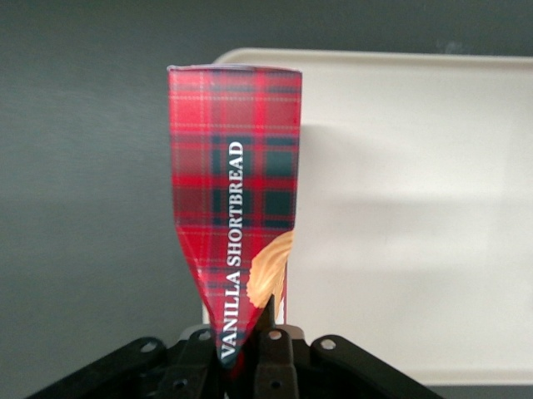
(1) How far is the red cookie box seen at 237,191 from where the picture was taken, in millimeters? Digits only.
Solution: 101
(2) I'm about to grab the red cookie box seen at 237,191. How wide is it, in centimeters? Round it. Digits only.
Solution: 4
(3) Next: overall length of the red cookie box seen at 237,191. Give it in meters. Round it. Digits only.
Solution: 0.09
